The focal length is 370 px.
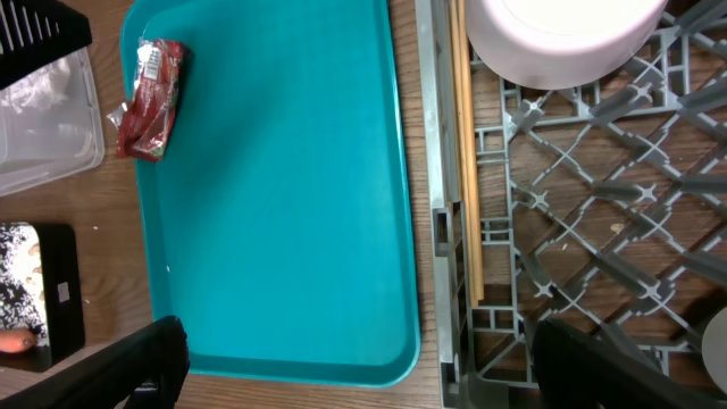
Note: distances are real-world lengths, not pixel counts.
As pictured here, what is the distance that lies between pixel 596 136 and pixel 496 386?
208 millimetres

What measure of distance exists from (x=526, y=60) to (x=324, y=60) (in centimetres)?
18.7

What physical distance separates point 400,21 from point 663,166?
0.752 feet

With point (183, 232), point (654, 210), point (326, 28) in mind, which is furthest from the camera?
point (183, 232)

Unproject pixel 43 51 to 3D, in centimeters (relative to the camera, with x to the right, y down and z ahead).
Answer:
(-16.3, -7.8, 18.8)

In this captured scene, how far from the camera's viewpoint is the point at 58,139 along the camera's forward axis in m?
0.397

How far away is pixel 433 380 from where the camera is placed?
33.3cm

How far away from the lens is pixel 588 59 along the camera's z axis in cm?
20.8

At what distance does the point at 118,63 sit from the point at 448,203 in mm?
425

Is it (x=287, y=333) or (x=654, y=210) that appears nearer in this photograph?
(x=654, y=210)

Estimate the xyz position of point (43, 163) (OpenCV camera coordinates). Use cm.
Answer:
(-34.2, -4.3, 39.4)

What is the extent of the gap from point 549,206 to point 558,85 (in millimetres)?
94

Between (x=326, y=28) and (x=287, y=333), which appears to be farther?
(x=287, y=333)

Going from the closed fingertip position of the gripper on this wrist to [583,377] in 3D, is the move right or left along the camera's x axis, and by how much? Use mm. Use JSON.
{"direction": "right", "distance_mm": 46}

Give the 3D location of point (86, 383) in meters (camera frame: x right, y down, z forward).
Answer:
(-0.046, 0.030, 0.061)

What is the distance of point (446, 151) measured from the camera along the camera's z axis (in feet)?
0.788

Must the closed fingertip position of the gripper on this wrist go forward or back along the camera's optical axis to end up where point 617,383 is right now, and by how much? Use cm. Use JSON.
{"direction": "back", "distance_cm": 2.9}

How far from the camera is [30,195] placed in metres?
0.493

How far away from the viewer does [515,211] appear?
0.296m

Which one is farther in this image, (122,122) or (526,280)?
(122,122)

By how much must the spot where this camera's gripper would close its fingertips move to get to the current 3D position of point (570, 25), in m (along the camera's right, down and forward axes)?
(0.115, -0.131, 0.104)

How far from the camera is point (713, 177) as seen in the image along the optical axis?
0.240 m

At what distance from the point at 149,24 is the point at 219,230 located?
0.242 metres

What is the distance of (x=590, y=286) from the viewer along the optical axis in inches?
11.00

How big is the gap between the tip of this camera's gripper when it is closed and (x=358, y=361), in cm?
28.2

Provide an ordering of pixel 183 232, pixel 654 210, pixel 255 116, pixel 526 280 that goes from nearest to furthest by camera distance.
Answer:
pixel 654 210
pixel 526 280
pixel 255 116
pixel 183 232

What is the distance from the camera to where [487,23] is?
219 millimetres
